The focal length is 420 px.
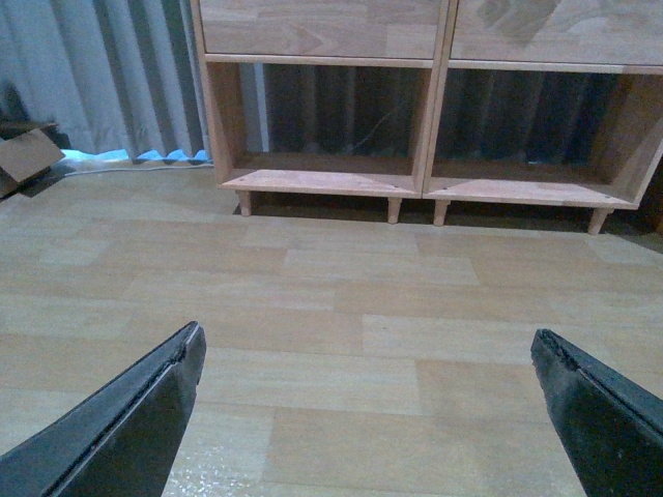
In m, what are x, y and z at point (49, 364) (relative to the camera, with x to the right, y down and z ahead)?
(-0.522, 0.206, 0.758)

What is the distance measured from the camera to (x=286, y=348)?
2.662 ft

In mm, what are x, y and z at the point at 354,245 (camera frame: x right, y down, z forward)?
(66, -22, 1140)

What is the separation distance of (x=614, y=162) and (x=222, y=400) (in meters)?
1.311

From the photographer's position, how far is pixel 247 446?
0.632 meters

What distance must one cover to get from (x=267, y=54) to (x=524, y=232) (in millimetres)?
873

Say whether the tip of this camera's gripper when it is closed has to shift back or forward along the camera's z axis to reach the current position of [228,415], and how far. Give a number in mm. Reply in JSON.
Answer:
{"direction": "forward", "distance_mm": 576}

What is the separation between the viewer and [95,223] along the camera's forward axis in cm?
122.5

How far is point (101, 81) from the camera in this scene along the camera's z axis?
4.828ft

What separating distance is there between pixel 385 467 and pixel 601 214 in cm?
102.4

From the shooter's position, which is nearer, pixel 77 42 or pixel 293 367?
pixel 293 367

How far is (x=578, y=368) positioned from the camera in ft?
0.277

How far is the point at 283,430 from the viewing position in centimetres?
65.8

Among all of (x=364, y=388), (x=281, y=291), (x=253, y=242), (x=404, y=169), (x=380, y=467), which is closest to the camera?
(x=380, y=467)

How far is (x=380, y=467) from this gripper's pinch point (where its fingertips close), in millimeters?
590

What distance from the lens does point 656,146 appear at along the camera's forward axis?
107.9 cm

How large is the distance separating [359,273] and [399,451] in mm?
472

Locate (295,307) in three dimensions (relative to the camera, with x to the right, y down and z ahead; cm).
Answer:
(-7.8, 11.8, 91.6)

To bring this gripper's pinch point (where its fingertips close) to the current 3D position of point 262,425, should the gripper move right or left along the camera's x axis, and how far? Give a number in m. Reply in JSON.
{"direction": "left", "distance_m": 0.119}

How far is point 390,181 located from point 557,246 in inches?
20.43

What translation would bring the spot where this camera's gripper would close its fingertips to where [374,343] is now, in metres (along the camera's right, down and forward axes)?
(0.078, 0.158, 0.727)

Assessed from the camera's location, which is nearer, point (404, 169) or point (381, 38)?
point (381, 38)

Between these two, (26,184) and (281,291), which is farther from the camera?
(26,184)

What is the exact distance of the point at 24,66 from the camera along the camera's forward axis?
1453mm

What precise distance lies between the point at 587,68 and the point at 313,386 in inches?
37.34

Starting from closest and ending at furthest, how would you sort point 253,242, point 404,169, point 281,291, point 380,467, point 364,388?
point 380,467 < point 364,388 < point 281,291 < point 253,242 < point 404,169

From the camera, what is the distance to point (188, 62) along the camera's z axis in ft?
4.791
